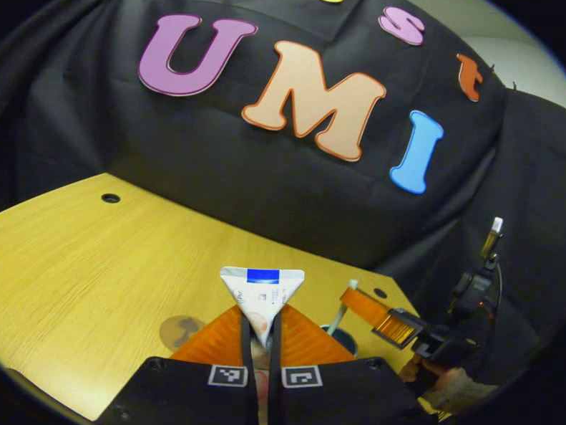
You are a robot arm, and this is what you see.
How far does the camera sit from the surface at (194, 211), in centimeters? Leave out the unit. Answer: 74
Estimate the camera's range to the surface at (234, 238). [centimeters] Leave out the unit. Answer: 71
the depth at the surface at (113, 75), in centimeters? Leave out the unit. Answer: 47
Say the depth of the surface at (427, 67). [centimeters] Leave out the unit. Answer: 48
Say the depth of the surface at (158, 231). [centimeters] Leave out the unit. Answer: 58
